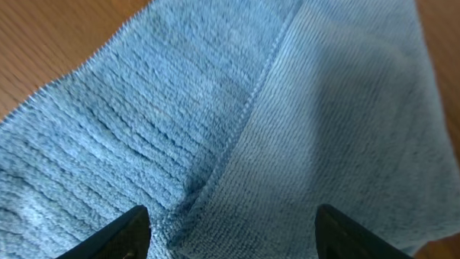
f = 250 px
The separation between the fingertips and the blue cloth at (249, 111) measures 6.2 cm.
